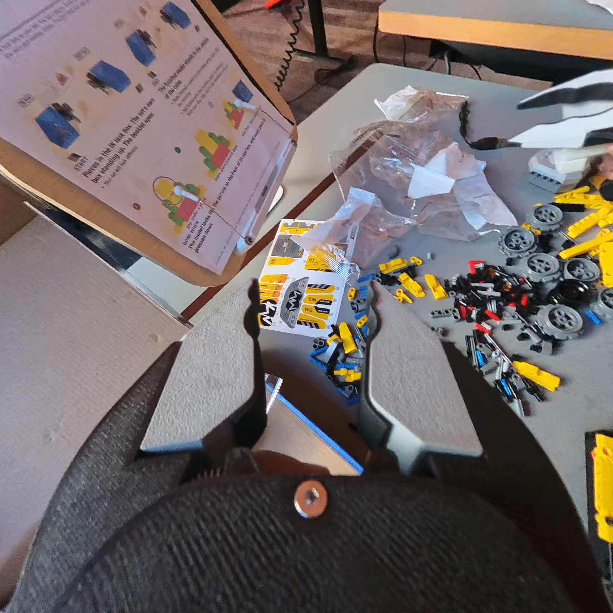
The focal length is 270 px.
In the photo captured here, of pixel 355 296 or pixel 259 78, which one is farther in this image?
pixel 259 78

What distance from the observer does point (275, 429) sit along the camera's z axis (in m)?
0.30

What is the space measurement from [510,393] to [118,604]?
1.069ft

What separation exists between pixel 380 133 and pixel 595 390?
1.191 ft

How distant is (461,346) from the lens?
302 mm

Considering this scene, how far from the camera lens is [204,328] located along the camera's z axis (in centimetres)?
9.8

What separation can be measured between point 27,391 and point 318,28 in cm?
261.0

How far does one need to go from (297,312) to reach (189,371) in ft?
0.95

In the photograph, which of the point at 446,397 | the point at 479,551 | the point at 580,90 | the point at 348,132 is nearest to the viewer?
the point at 479,551

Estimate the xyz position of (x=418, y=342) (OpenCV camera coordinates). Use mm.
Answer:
(37, 12, 90)

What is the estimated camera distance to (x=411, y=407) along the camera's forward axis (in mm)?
70

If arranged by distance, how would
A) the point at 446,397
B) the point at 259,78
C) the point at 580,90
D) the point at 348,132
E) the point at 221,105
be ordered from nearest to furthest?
the point at 446,397
the point at 580,90
the point at 221,105
the point at 259,78
the point at 348,132

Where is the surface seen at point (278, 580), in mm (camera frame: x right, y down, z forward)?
(-4, 41, 41)

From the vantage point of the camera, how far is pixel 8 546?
0.26 metres

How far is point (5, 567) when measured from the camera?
0.835 ft

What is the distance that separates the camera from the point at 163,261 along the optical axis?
288mm

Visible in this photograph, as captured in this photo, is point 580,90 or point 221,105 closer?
point 580,90

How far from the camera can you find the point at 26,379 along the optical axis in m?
0.28

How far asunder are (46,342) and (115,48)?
300mm

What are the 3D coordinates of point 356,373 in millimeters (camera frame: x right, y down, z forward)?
(56, 76, 307)

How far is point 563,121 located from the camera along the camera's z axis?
26.0cm

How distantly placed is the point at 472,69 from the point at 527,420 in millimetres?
1363

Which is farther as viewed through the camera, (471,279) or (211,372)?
(471,279)
